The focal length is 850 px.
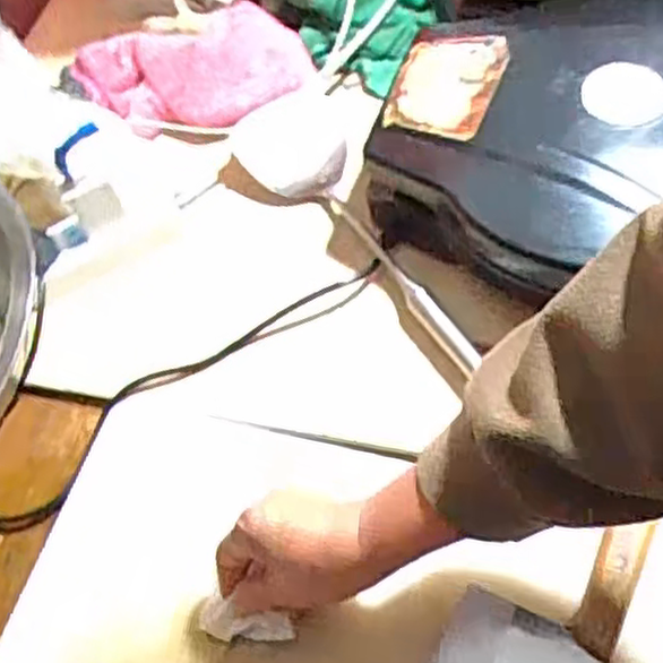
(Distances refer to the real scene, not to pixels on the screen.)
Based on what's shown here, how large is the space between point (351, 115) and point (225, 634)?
1.541ft

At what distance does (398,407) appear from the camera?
64.6 centimetres

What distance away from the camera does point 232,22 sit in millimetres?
835

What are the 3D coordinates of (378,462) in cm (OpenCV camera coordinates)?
(3.5, 9.7, 63.3)

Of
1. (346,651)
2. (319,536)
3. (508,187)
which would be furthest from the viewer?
(508,187)

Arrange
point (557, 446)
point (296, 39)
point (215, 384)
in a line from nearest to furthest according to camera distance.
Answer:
1. point (557, 446)
2. point (215, 384)
3. point (296, 39)

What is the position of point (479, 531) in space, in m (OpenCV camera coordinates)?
(0.079, 0.107, 0.455)

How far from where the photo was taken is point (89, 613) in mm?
584

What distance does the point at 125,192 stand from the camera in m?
0.783

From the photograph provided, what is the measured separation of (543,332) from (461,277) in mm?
266

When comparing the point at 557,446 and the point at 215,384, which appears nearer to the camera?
the point at 557,446

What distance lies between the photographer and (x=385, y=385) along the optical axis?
65.6 centimetres

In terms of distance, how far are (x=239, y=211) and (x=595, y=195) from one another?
1.079 feet

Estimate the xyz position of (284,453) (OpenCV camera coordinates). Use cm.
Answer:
(-3.5, 9.2, 64.3)

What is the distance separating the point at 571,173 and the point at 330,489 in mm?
287

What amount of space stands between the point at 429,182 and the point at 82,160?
0.334 metres

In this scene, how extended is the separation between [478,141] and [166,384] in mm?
307

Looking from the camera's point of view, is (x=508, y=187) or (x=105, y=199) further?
(x=105, y=199)

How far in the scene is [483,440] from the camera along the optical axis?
0.415m

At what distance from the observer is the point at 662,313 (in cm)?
39.0

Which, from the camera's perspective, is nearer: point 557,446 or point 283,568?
point 557,446

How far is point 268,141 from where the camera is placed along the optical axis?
30.17 inches

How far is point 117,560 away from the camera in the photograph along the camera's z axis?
60.6 cm
